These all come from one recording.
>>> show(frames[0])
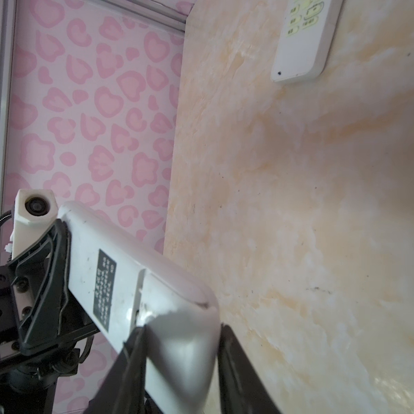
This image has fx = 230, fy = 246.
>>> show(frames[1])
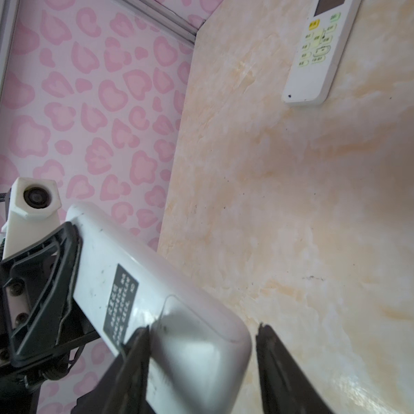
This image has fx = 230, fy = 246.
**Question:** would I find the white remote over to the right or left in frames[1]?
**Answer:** right

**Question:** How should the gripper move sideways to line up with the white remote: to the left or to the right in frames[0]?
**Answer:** right

